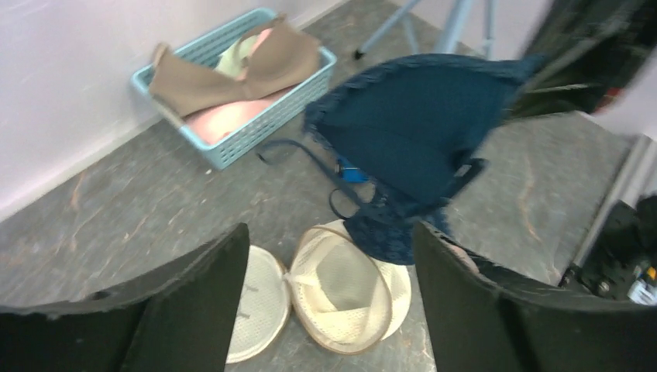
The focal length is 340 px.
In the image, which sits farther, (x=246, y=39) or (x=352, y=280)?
(x=246, y=39)

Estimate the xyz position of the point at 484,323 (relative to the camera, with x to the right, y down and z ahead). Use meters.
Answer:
(0.034, 0.031, 0.075)

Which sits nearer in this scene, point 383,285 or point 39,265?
point 383,285

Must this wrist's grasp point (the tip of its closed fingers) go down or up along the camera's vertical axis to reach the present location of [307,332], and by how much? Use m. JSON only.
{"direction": "down", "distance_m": 0.186}

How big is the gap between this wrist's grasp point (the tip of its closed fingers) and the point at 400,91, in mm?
129

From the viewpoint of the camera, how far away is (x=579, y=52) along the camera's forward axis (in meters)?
0.205

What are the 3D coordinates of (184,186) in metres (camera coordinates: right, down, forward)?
(-0.250, -0.001, 0.557)

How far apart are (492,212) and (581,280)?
6.64 inches

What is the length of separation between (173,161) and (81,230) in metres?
0.170

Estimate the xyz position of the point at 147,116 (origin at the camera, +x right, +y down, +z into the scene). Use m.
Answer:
(-0.341, -0.129, 0.611)

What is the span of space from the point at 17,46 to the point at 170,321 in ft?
1.757

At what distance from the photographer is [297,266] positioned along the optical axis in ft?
1.504

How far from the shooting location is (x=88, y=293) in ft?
1.533

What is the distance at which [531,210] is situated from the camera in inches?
23.44

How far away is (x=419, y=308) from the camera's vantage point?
499 mm

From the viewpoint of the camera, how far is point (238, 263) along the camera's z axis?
0.414ft

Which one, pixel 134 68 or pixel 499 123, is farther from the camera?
pixel 134 68

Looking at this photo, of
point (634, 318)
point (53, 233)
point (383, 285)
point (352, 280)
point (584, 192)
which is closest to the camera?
point (634, 318)

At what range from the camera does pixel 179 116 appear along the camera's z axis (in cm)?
52.9

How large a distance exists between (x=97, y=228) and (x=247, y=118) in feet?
0.945

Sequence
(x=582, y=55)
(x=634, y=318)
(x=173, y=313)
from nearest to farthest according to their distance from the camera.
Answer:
(x=634, y=318) < (x=173, y=313) < (x=582, y=55)

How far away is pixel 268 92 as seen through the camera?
0.601 meters

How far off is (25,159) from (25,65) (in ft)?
0.498

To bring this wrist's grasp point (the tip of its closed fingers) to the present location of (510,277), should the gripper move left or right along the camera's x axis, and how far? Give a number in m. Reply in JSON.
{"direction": "right", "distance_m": 0.047}

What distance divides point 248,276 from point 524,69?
0.428m

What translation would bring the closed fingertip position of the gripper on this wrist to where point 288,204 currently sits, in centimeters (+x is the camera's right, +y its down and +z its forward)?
(-7.3, 1.1, 41.0)

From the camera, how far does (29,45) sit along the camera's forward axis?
42.4 cm
